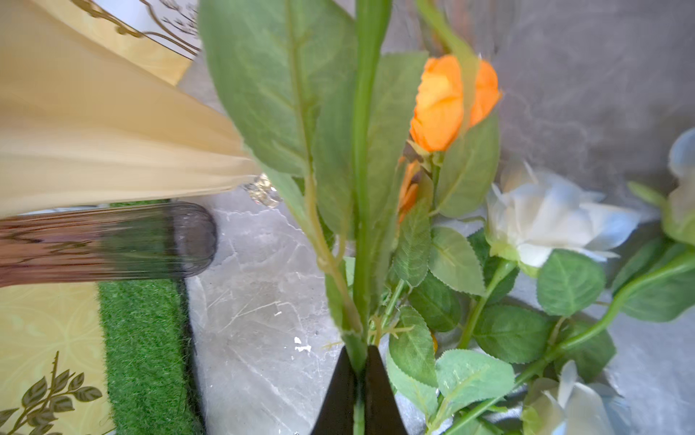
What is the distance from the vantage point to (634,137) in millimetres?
152

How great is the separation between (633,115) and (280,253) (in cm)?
31.6

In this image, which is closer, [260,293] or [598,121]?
[598,121]

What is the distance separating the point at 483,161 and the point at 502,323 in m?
0.110

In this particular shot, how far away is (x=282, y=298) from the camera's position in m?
0.291

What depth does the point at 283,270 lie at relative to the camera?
11.46 inches

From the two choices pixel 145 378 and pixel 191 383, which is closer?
pixel 191 383

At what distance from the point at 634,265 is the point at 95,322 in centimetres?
87.9

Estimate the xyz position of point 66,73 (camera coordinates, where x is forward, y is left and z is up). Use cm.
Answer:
(12.4, 14.6, 6.8)

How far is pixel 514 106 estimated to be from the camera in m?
0.182

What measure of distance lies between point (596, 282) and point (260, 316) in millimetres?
320

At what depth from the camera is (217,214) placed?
354mm

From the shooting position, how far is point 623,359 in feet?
0.511

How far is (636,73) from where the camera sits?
5.98 inches

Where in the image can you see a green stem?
(362,150)

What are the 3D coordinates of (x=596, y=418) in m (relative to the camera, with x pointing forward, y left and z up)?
(0.123, -0.122, -0.095)

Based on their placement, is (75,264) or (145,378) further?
(145,378)

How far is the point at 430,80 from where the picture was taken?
0.156m
